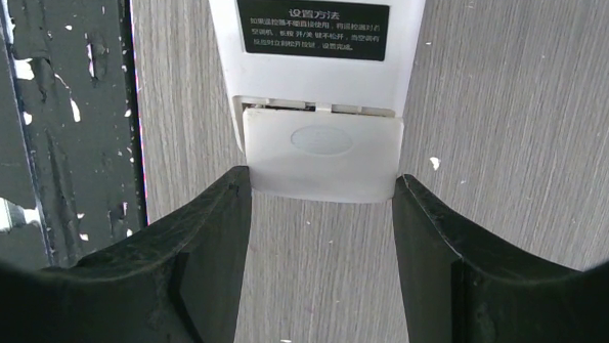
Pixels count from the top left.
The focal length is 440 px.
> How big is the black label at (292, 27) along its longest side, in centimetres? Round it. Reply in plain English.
Taking its longest dimension, the black label at (292, 27) measures about 4 cm.
